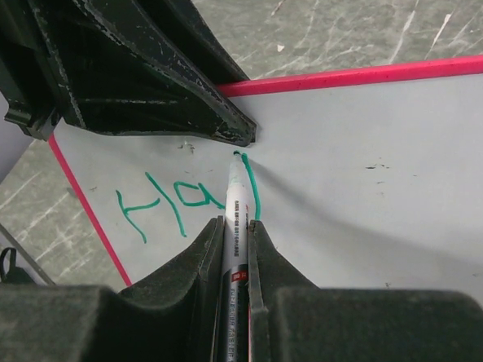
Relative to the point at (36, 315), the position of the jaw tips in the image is higher.
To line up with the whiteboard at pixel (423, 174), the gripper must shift right.
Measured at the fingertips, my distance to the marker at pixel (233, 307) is 49 mm.
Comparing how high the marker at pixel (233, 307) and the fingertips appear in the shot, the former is lower.
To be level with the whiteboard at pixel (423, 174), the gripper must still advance 27 mm.
